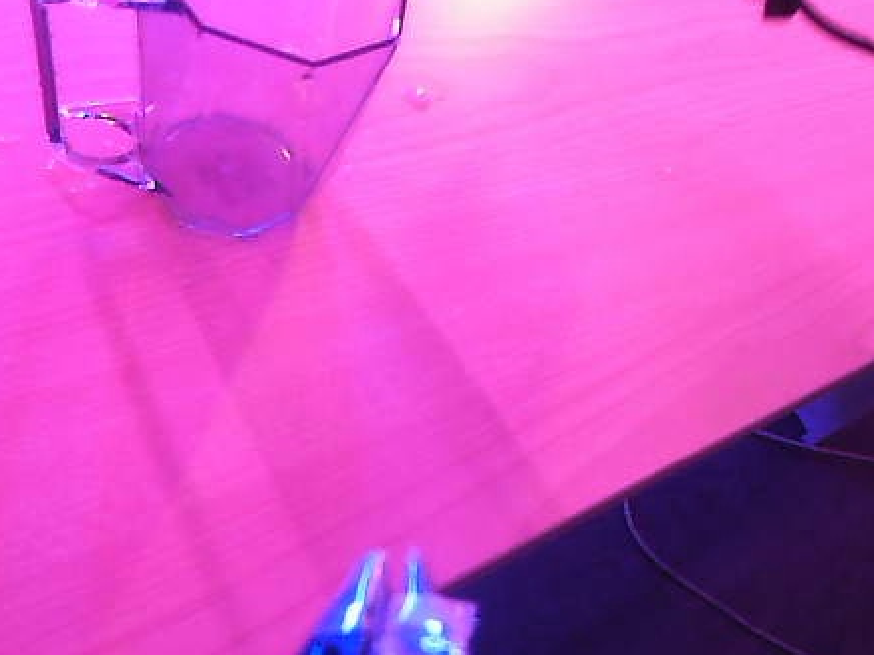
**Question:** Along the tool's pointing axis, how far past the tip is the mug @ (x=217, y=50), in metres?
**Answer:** 0.181

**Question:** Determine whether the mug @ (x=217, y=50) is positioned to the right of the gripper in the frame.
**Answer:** no

